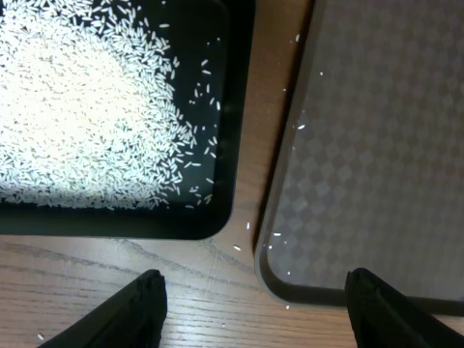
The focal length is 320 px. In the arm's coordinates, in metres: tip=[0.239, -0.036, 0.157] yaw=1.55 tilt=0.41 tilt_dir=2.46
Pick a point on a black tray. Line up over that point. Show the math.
Black tray: at (203, 20)
Spot straight below the gripper: (198, 189)
Error right in the picture ≈ 0.005 m
Error up in the picture ≈ 0.129 m
Picture right, in the arm's axes = (cos(yaw), sin(yaw)) = (cos(1.55), sin(1.55)) = (0.021, 1.000)
Picture up, in the arm's axes = (-sin(yaw), cos(yaw)) = (-1.000, 0.021)
Move = error right * picture right + error up * picture up = 0.005 * (0.021, 1.000) + 0.129 * (-1.000, 0.021) = (-0.129, 0.008) m
Target = tip + move = (0.239, -0.036) + (-0.129, 0.008) = (0.110, -0.028) m
Length of the move = sqrt((-0.129)^2 + 0.008^2) = 0.129 m
Lined up to begin with (within 0.02 m)? 0.129 >= 0.02, so no
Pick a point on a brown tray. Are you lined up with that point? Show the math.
Brown tray: at (411, 177)
Spot straight below the gripper: (198, 189)
Error right in the picture ≈ 0.204 m
Error up in the picture ≈ 0.005 m
Picture right, in the arm's axes = (cos(yaw), sin(yaw)) = (cos(1.55), sin(1.55)) = (0.021, 1.000)
Picture up, in the arm's axes = (-sin(yaw), cos(yaw)) = (-1.000, 0.021)
Move = error right * picture right + error up * picture up = 0.204 * (0.021, 1.000) + 0.005 * (-1.000, 0.021) = (-0.001, 0.204) m
Target = tip + move = (0.239, -0.036) + (-0.001, 0.204) = (0.238, 0.168) m
Length of the move = sqrt((-0.001)^2 + 0.204^2) = 0.204 m
Lined up (within 0.02 m)? 0.204 >= 0.02, so no
